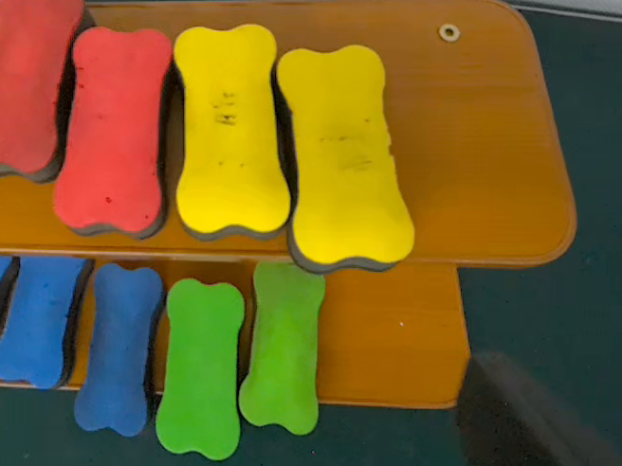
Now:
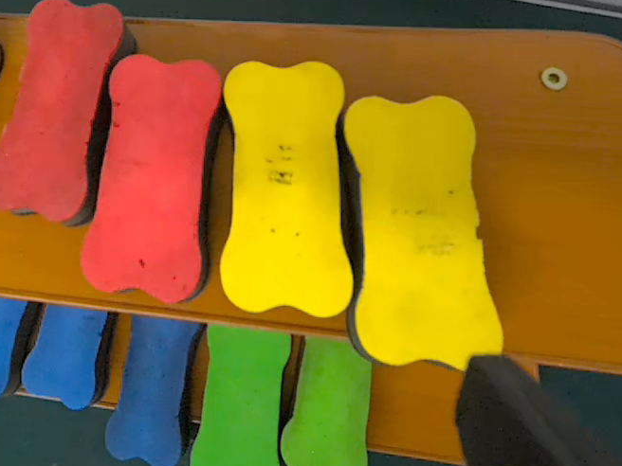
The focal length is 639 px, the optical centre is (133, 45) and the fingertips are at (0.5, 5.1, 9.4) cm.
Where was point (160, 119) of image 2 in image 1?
[119, 78]
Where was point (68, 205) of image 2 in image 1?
[40, 156]
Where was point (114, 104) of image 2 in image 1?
[78, 69]
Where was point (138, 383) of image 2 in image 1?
[104, 357]
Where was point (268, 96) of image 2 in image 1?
[212, 54]
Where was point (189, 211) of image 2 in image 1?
[148, 153]
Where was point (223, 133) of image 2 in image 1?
[174, 91]
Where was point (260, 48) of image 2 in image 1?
[203, 19]
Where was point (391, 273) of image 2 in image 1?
[321, 188]
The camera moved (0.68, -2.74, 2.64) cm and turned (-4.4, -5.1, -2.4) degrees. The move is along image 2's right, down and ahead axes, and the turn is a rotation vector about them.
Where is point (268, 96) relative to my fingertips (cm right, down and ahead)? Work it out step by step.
Same point in image 1: (212, 54)
Lens distortion: small
Corrected for the turn = (212, 54) rotated by (4.4, 5.1, 2.4) degrees = (271, 9)
Disparity in y = 9 - 96 = -87 px
Pixels from centre = 9 - 45 = -36 px
Depth = (focal length × move down - pixels from centre × move ahead) / disparity = (639 × (-2.74) - (-36) × 2.64) / (-87) = (-1750.86 - (-95.04)) / (-87) = -1655.82 / (-87) = 19.0 cm
Right of the camera = (x - centre x) × depth / focal length = (268 - 133) × 19.0 / 639 = 4.0 cm
Down from the camera = (y - centre y) × depth / focal length = (96 - 45) × 19.0 / 639 = 1.5 cm
Offset = (right, down, depth) - fingertips = (4.0, 1.5, 19.0) - (0.5, 5.1, 9.4) = (3.5, -3.6, 9.6) cm
Is that point where the fingertips would close? no
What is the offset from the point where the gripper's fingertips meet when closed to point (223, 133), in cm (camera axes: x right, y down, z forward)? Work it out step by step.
Same point in image 1: (174, 91)
Lens distortion: small
Corrected for the turn = (174, 91) rotated by (4.4, 5.1, 2.4) degrees = (230, 45)
Disparity in y = 45 - 133 = -88 px
Pixels from centre = 45 - 45 = 0 px
Depth = (focal length × move down - pixels from centre × move ahead) / disparity = (639 × (-2.74) - 0 × 2.64) / (-88) = (-1750.86 - 0) / (-88) = -1750.86 / (-88) = 19.9 cm
Right of the camera = (x - centre x) × depth / focal length = (223 - 133) × 19.9 / 639 = 2.8 cm
Down from the camera = (y - centre y) × depth / focal length = (133 - 45) × 19.9 / 639 = 2.7 cm
Offset = (right, down, depth) - fingertips = (2.8, 2.7, 19.9) - (0.5, 5.1, 9.4) = (2.3, -2.4, 10.5) cm
Is that point where the fingertips would close? no
